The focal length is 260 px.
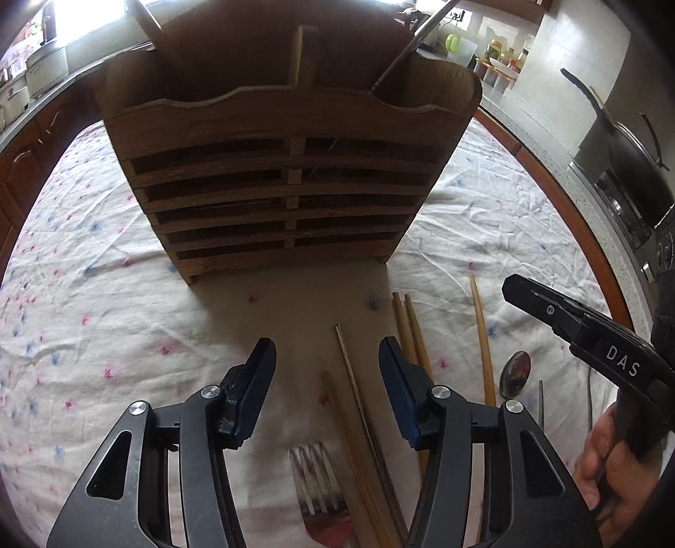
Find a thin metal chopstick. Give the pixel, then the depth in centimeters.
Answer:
(350, 370), 13.8 centimeters

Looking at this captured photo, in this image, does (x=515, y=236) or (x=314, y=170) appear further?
(x=515, y=236)

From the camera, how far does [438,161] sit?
107mm

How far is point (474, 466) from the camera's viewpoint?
0.113 metres

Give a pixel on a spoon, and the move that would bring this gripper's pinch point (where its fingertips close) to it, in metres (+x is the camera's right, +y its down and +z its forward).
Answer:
(514, 372), offset (0.132, 0.032, 0.006)

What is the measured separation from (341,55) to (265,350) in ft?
0.488

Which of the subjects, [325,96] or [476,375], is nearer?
[325,96]

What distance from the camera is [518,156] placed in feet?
1.345

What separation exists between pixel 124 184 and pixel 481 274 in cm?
33.9

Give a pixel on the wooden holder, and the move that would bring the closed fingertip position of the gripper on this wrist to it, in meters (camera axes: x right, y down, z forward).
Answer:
(287,168), offset (-0.015, -0.078, -0.032)

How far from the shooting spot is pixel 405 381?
0.274ft

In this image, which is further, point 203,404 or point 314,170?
point 314,170

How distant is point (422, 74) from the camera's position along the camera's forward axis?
0.095 metres

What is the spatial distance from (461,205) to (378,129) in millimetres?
190

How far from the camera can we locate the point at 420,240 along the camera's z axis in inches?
7.81

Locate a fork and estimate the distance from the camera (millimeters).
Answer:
(314, 472), 107 millimeters

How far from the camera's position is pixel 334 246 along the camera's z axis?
15.4cm

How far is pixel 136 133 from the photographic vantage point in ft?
0.207

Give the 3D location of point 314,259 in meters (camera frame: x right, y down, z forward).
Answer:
(-0.006, -0.011, 0.162)

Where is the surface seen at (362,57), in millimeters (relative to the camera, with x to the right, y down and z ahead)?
(20, -116, 100)

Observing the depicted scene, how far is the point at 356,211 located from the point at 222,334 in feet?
0.328

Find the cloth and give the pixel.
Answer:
(85, 337)
